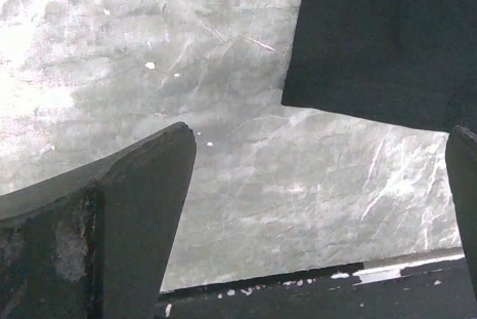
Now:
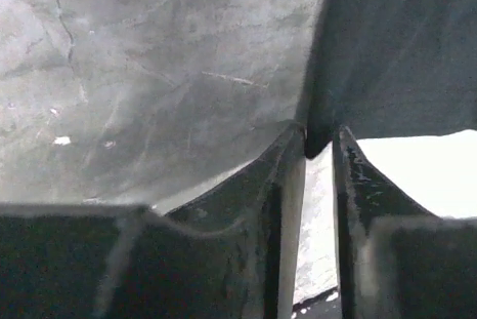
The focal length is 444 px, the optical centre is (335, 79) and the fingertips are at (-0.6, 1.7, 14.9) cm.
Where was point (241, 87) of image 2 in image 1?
[266, 52]
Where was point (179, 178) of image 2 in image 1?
[219, 113]
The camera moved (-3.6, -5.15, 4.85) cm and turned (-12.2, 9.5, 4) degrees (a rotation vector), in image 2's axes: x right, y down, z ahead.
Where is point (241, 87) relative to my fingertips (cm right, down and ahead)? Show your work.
Match in image 1: (266, 52)
Lens distortion: small
With the camera's turn undone = (266, 52) rotated by (12.2, -9.5, -4) degrees = (178, -41)
Disparity in y = -41 - 87 = -128 px
Pixels from centre = -41 - 79 = -120 px
Depth = (focal length * move down - pixels from centre * move ahead) / disparity = (444 * (-5.15) - (-120) * 4.85) / (-128) = (-2286.6 - (-582)) / (-128) = -1704.6 / (-128) = 13.3 cm
Right of the camera = (x - centre x) * depth / focal length = (241 - 335) * 13.3 / 444 = -2.8 cm
Down from the camera = (y - centre y) * depth / focal length = (87 - 79) * 13.3 / 444 = 0.2 cm
From the fingertips = (right, down, depth) - fingertips = (-2.8, 0.2, 13.3) - (-0.6, 1.7, 14.9) = (-2.2, -1.5, -1.6) cm
Between the fingers? no
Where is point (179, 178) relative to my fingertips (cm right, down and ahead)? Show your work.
Match in image 1: (219, 113)
Lens distortion: small
With the camera's turn undone = (219, 113) rotated by (12.2, -9.5, -4) degrees = (135, 28)
Disparity in y = 28 - 178 = -150 px
Pixels from centre = 28 - 79 = -51 px
Depth = (focal length * move down - pixels from centre * move ahead) / disparity = (444 * (-5.15) - (-51) * 4.85) / (-150) = (-2286.6 - (-247.35)) / (-150) = -2039.25 / (-150) = 13.6 cm
Right of the camera = (x - centre x) * depth / focal length = (179 - 335) * 13.6 / 444 = -4.8 cm
Down from the camera = (y - centre y) * depth / focal length = (178 - 79) * 13.6 / 444 = 3.0 cm
From the fingertips = (right, down, depth) - fingertips = (-4.8, 3.0, 13.6) - (-0.6, 1.7, 14.9) = (-4.2, 1.3, -1.3) cm
Between the fingers? maybe
